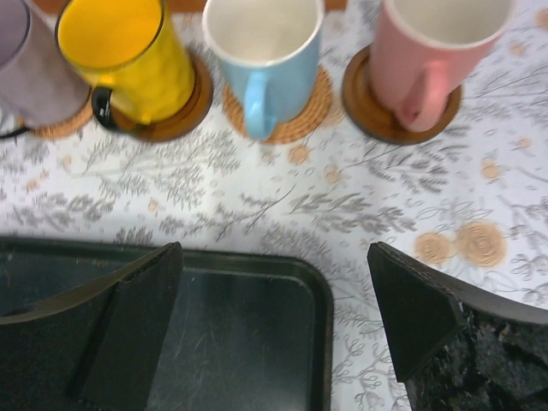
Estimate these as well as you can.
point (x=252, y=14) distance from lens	26.1 cm
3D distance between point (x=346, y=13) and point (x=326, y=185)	19.1 cm
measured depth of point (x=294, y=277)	28.4 cm
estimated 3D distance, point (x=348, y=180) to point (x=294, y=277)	10.0 cm
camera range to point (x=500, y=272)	27.2 cm
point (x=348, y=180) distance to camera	30.3 cm
